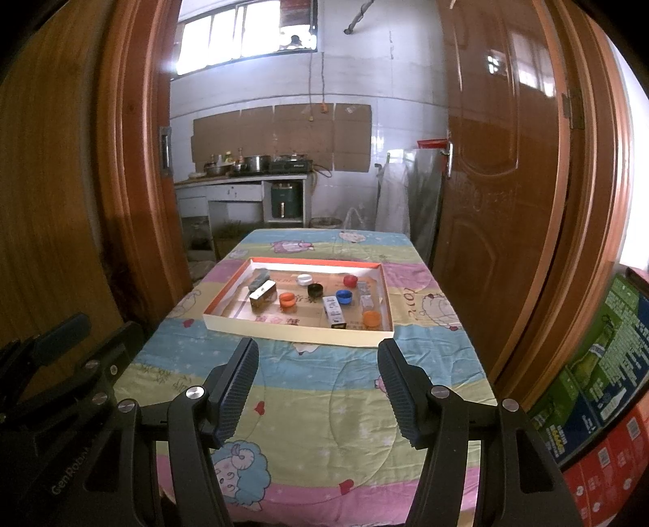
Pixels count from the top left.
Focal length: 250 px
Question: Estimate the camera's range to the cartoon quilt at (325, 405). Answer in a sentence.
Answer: Looking through the camera, the cartoon quilt at (325, 405) is about 27.1 cm away.

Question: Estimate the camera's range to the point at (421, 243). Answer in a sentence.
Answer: Looking through the camera, the point at (421, 243) is about 164.2 cm away.

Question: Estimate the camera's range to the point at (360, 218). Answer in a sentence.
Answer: Looking through the camera, the point at (360, 218) is about 158.3 cm away.

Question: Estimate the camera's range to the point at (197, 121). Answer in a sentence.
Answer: Looking through the camera, the point at (197, 121) is about 199.4 cm away.

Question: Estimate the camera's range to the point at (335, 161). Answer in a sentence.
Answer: Looking through the camera, the point at (335, 161) is about 212.5 cm away.

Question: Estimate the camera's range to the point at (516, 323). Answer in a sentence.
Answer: Looking through the camera, the point at (516, 323) is about 50.9 cm away.

